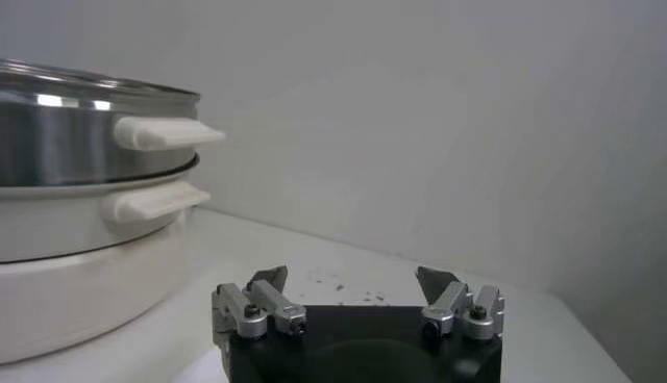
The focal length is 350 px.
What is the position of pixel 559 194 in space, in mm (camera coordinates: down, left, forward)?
(-2, -323, 499)

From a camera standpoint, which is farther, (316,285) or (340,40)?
(340,40)

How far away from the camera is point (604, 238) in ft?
1.629

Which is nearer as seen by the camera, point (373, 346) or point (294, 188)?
point (373, 346)

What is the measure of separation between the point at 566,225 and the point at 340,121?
14.79 inches

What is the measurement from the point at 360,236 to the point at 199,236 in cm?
25.9

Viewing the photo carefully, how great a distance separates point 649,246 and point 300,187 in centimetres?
52.5

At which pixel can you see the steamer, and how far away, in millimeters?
(89, 199), 259 millimeters

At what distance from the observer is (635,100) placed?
1.484ft

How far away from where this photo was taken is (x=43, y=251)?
25.2cm

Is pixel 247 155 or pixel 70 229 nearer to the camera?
pixel 70 229

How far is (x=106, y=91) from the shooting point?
247 millimetres

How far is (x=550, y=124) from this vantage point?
48.3 cm

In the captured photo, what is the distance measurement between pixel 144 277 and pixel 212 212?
12.70 inches

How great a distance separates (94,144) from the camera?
25.0 centimetres

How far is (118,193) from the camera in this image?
272 mm

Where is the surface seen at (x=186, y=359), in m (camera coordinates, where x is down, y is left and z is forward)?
(0.143, 0.132, 0.300)

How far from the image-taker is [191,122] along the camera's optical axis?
1.016ft
